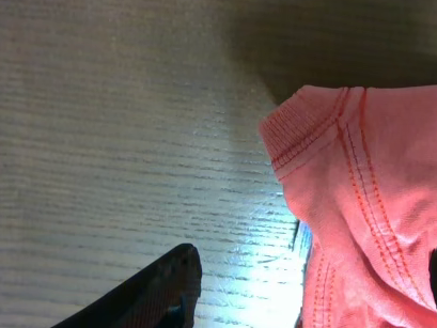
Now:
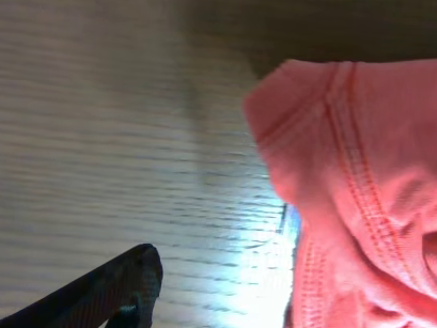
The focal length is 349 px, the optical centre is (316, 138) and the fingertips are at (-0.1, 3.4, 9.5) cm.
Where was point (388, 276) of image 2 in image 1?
[396, 292]
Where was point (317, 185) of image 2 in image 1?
[330, 203]
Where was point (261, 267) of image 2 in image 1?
[271, 282]
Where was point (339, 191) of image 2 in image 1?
[350, 210]
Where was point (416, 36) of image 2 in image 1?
[424, 63]
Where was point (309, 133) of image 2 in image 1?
[323, 154]
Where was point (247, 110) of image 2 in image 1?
[264, 133]
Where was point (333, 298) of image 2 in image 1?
[343, 313]
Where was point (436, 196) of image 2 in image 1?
out of view
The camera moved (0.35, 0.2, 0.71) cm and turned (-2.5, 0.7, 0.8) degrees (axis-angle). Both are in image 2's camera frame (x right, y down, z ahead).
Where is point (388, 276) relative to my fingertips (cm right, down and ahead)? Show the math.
In image 1: (396, 292)
Lens distortion: small
Corrected for the turn = (396, 292) rotated by (2.5, -0.7, -0.8) degrees = (392, 273)
Shift in x = 392 - 388 = 4 px, too small to triangulate
Depth by eye: about 14.9 cm
Right of the camera = (x - centre x) * depth / focal length = (388 - 316) * 14.9 / 349 = 3.1 cm
Down from the camera = (y - centre y) * depth / focal length = (276 - 138) * 14.9 / 349 = 5.9 cm
Offset = (right, down, depth) - fingertips = (3.1, 5.9, 14.9) - (-0.1, 3.4, 9.5) = (3.2, 2.5, 5.4) cm
Is that point where the fingertips would close? no
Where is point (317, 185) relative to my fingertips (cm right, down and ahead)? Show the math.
In image 1: (330, 203)
Lens distortion: small
Corrected for the turn = (330, 203) rotated by (2.5, -0.7, -0.8) degrees = (326, 187)
Shift in x = 326 - 317 = 9 px, too small to triangulate
Depth by eye: about 13.8 cm
Right of the camera = (x - centre x) * depth / focal length = (317 - 316) * 13.8 / 349 = 0.0 cm
Down from the camera = (y - centre y) * depth / focal length = (185 - 138) * 13.8 / 349 = 1.9 cm
Offset = (right, down, depth) - fingertips = (0.0, 1.9, 13.8) - (-0.1, 3.4, 9.5) = (0.1, -1.5, 4.3) cm
Is that point where the fingertips would close? no
